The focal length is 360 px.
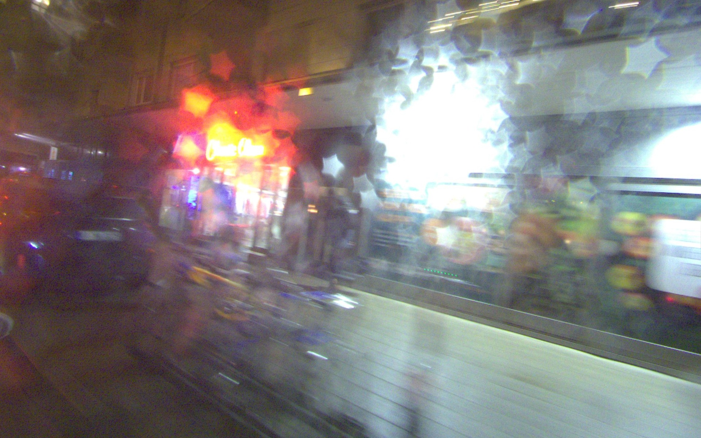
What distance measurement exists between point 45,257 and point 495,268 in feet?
20.8

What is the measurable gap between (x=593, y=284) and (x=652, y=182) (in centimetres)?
153

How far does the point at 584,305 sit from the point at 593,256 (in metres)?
0.69

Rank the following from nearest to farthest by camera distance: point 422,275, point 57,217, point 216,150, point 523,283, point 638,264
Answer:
point 57,217 < point 638,264 < point 523,283 < point 422,275 < point 216,150

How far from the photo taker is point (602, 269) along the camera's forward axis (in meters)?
5.15

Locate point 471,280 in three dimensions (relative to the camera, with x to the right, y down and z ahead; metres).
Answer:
(2.07, 0.86, 6.23)

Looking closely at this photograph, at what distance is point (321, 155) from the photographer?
8536mm

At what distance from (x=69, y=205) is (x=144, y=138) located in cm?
1068

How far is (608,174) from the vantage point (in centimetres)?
518

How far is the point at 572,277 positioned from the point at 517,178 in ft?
5.50

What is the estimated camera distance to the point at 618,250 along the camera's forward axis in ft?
16.7

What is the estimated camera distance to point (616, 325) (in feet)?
16.5

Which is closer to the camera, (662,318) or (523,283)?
(662,318)

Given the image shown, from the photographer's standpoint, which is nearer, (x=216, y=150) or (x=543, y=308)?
(x=543, y=308)

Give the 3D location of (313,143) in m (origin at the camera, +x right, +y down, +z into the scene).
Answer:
(-0.92, -2.00, 8.72)

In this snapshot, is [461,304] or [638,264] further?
[461,304]

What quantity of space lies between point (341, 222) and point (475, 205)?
94.2 inches

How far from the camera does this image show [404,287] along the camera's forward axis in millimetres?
6950

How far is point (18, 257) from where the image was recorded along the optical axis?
13.9 feet

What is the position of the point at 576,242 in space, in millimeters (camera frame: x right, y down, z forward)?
(3352, 190, 5386)

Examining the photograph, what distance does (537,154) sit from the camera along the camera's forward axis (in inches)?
228

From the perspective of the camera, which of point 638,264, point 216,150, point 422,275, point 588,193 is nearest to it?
point 638,264

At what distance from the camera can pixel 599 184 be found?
525 centimetres
